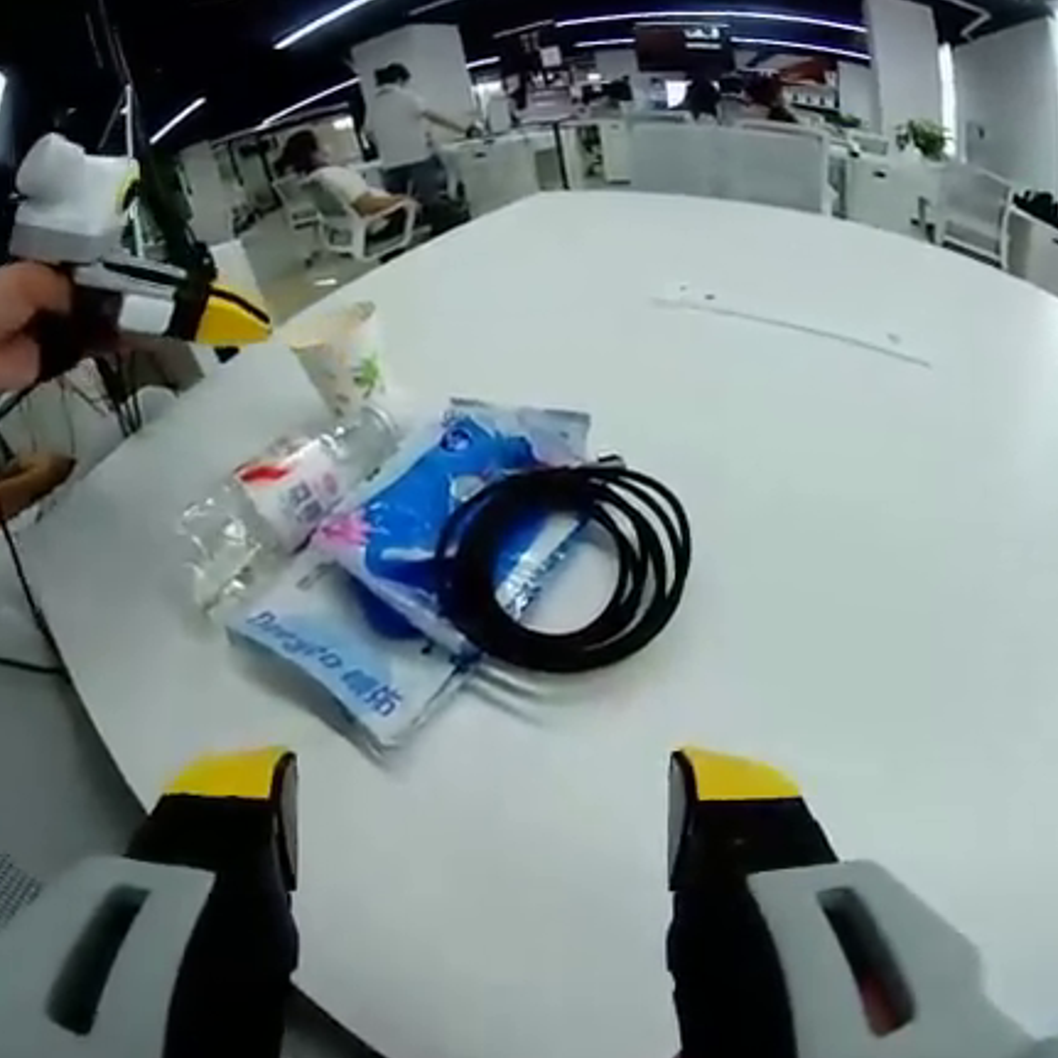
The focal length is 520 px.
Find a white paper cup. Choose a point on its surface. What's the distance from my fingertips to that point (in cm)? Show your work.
Where the fingertips would meet: at (509, 737), depth ~ 12.8 cm
White paper cup: at (337, 349), depth ~ 32.9 cm
Ahead = object depth - fingertip depth = 32.9 - 12.8 = 20.1 cm
Right of the fingertips ~ -9.8 cm
Down from the fingertips ~ -17.4 cm
Total distance = sqrt(ahead**2 + right**2 + down**2) = sqrt(20.1**2 + (-9.8)**2 + (-17.4)**2) = 28.3 cm
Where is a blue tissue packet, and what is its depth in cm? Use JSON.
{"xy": [425, 501], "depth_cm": 28.1}
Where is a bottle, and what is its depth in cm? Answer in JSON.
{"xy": [273, 501], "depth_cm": 26.9}
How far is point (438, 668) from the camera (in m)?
0.217
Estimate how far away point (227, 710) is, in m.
0.231
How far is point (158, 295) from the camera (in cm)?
23.4
